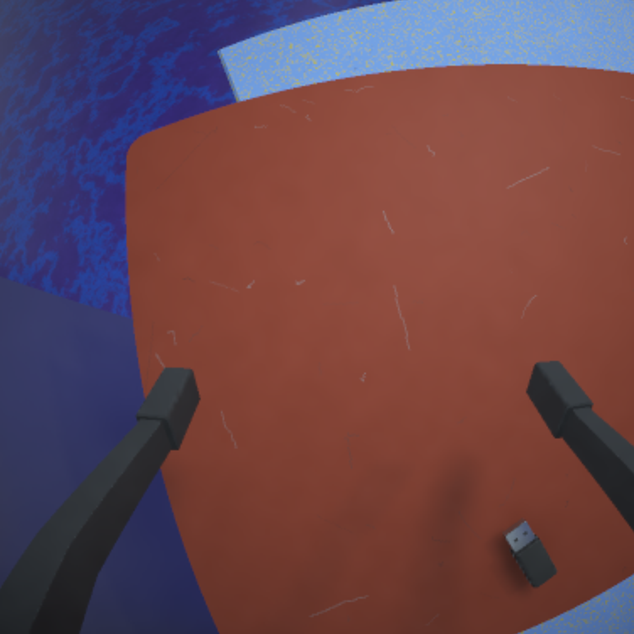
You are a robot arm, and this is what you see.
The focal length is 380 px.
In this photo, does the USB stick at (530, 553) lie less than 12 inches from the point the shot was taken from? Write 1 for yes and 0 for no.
1

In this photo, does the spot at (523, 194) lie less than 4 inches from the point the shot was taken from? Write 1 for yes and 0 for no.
0

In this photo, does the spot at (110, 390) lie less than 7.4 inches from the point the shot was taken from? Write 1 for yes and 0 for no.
0

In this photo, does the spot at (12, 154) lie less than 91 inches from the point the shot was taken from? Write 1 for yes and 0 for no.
1

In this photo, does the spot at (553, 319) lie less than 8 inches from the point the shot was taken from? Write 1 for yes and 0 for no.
1

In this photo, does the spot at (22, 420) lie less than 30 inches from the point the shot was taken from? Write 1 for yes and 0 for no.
1

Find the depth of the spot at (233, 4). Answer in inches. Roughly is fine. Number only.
47

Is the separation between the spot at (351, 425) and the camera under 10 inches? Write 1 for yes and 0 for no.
1

